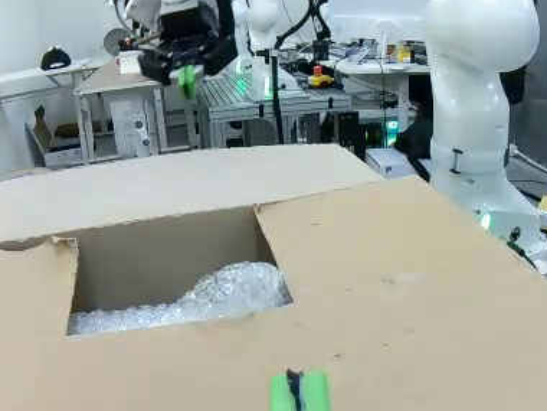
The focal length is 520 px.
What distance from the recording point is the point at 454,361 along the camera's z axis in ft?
0.600

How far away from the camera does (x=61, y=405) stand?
0.546ft

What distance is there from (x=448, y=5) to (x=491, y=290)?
20.04 inches

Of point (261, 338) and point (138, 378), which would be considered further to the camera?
point (261, 338)

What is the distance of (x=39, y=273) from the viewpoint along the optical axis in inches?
10.72

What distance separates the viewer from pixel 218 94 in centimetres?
230.8

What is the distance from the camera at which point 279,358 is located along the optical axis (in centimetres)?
19.0

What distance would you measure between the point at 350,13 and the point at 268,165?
6.675ft

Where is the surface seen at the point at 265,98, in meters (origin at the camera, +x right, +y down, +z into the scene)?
(-0.032, -0.447, 2.157)

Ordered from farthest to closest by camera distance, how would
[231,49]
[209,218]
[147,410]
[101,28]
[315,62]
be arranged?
1. [101,28]
2. [315,62]
3. [231,49]
4. [209,218]
5. [147,410]

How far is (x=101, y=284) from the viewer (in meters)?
0.336

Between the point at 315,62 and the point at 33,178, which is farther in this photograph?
the point at 315,62

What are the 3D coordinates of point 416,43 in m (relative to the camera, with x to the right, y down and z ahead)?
(0.644, -0.736, 2.230)

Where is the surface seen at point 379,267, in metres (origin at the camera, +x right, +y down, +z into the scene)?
(0.053, 0.030, 0.254)

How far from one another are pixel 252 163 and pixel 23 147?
3.796 meters

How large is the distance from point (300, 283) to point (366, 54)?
2.252m

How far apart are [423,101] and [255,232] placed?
7.630 ft

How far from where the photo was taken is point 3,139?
337.4 cm

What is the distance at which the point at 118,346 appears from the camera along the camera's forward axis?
7.82 inches

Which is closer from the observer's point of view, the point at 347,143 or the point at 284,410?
the point at 284,410

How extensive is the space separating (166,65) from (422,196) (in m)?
0.376

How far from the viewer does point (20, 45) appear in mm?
3675

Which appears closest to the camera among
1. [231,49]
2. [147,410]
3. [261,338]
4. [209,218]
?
[147,410]
